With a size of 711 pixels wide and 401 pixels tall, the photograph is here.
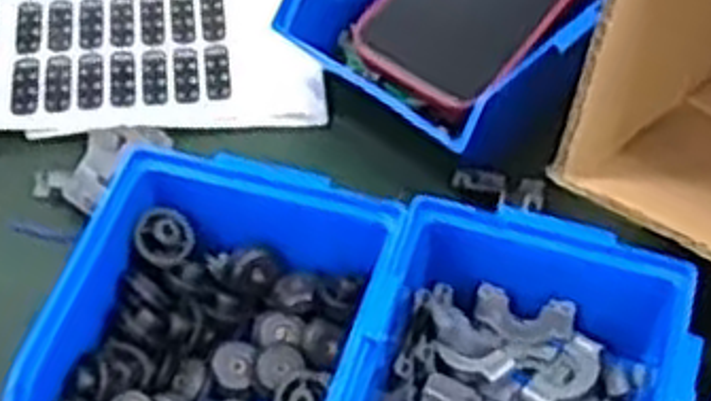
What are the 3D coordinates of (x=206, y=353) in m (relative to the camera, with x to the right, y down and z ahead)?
(-0.059, 0.061, 0.561)

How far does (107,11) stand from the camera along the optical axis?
711mm

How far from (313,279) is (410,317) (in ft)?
0.143

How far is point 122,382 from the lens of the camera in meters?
0.530

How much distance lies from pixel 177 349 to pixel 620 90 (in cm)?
20.7

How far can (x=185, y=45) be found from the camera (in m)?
0.694

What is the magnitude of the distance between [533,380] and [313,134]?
0.177m

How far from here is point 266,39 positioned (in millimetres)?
696

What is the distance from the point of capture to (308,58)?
0.681m

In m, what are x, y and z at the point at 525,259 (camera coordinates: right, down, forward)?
(0.071, 0.025, 0.567)

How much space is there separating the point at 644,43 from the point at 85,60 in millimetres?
287

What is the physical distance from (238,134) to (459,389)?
17.8 cm

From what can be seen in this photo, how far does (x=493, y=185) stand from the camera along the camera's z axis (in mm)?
639

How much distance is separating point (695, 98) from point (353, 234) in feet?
0.602

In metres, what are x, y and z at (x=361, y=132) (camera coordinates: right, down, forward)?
(0.003, -0.033, 0.667)

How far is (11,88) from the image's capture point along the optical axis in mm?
673

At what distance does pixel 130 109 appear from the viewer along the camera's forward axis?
662mm

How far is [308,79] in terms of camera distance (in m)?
0.678
